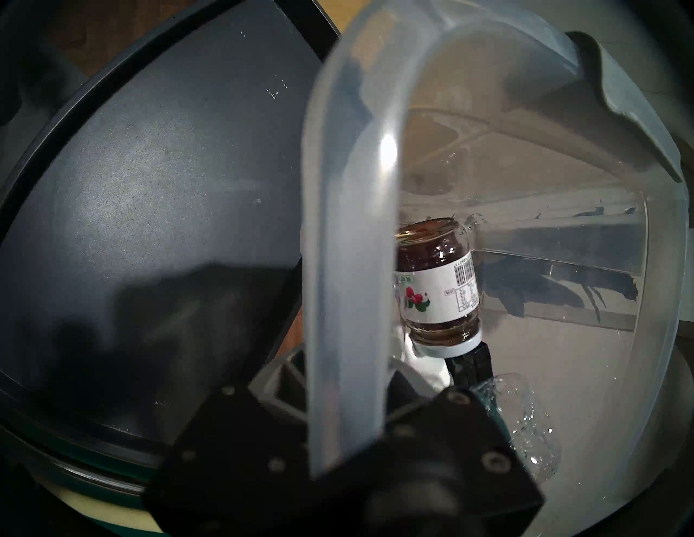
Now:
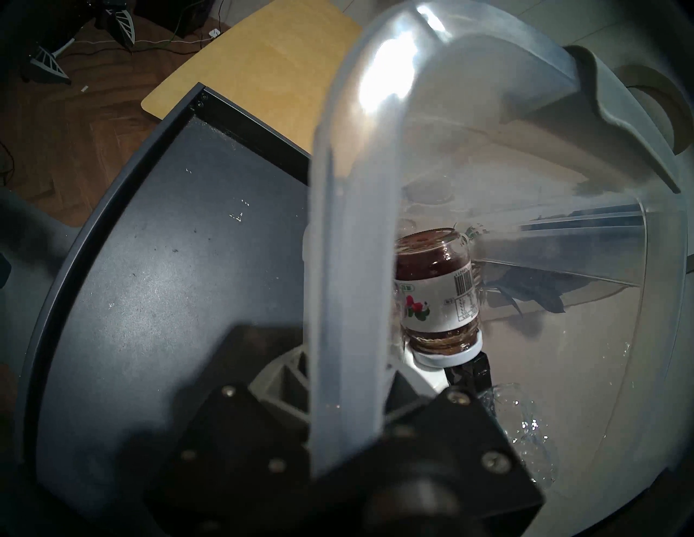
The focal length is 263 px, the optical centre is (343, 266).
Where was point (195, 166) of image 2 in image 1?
[249, 32]
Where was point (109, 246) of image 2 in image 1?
[147, 71]
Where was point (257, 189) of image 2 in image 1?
[298, 77]
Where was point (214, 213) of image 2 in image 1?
[251, 80]
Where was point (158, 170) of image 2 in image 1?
[215, 22]
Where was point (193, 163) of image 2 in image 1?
[249, 28]
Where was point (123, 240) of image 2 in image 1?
[161, 71]
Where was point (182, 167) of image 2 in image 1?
[238, 28]
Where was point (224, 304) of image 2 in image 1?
[234, 169]
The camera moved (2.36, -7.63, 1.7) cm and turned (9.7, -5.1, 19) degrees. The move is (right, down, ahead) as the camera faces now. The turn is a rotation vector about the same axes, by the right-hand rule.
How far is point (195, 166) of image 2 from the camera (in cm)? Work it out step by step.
Same point in image 1: (249, 32)
Lens distortion: too large to triangulate
Depth ≈ 38.6 cm
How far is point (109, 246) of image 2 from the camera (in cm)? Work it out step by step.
Same point in image 1: (147, 71)
Lens distortion: too large to triangulate
Depth ≈ 28.5 cm
